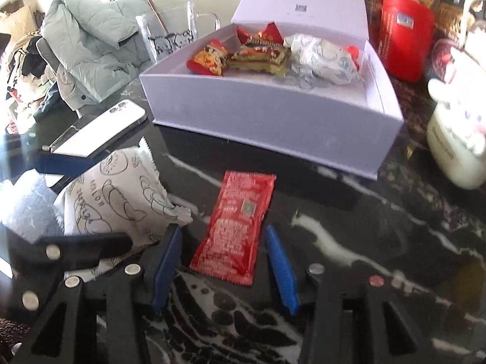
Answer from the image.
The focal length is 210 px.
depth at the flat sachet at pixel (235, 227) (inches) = 5
